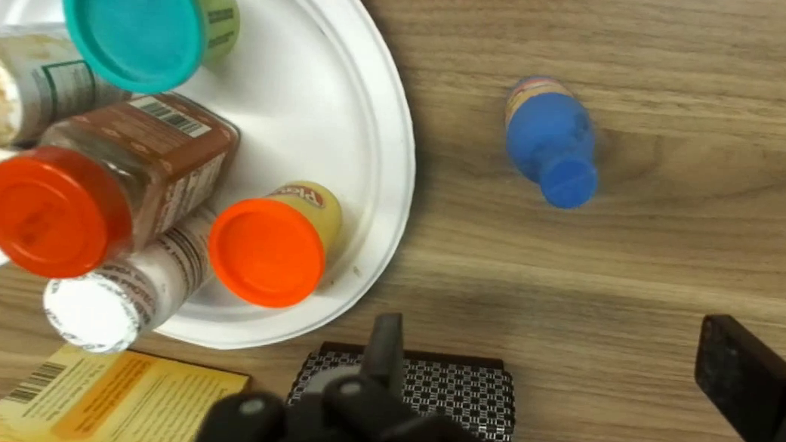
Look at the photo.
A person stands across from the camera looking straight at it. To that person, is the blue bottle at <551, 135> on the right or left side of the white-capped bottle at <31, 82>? Left.
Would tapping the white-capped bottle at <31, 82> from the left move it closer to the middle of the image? Yes.
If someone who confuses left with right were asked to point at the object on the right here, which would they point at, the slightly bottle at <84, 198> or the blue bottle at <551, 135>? The slightly bottle.
